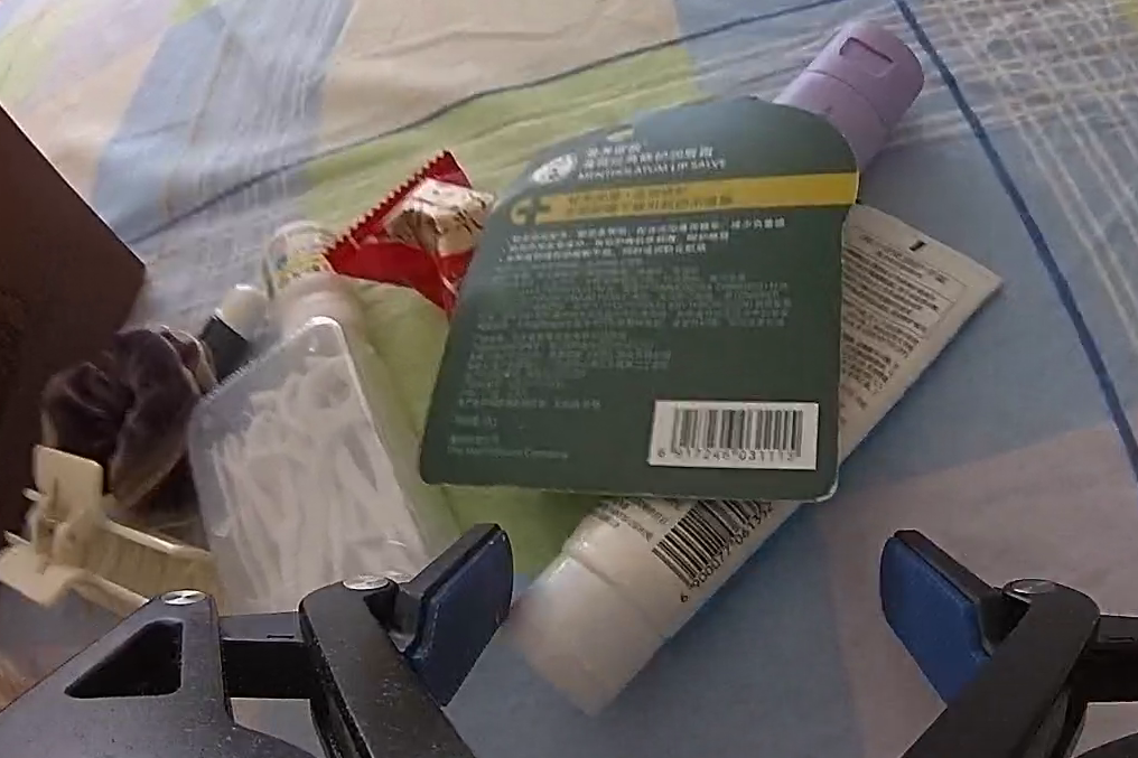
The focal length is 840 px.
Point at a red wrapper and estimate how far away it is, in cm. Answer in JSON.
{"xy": [418, 240], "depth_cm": 22.3}
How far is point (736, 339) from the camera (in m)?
0.175
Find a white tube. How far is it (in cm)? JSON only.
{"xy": [642, 562], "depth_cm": 15.9}
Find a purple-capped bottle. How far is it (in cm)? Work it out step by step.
Location: (866, 77)
Endpoints: (819, 55), (897, 120)
Size in pixels = √((897 − 819)² + (120 − 55)²) = 102 px
Physical size ≈ 2.7 cm
Depth = focal length × physical size / size in pixels = 840 × 2.7 / 102 = 22.2 cm
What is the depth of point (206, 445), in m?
0.199
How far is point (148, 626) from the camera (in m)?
0.076
